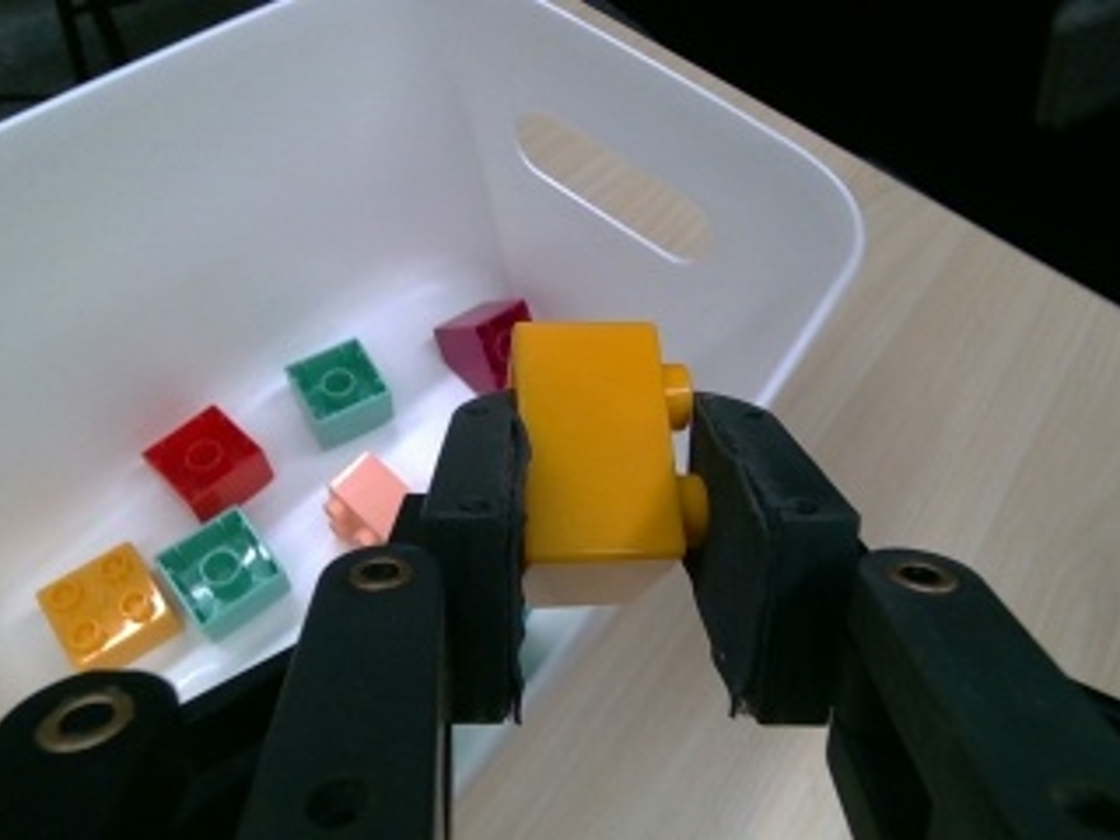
how wide the red block @ column 208, row 460 is? Round it.
Answer: 3cm.
Checking: how far is the red block @ column 208, row 460 from the small orange plastic brick @ column 106, row 603?
a. 2cm b. 6cm c. 3cm
Answer: b. 6cm
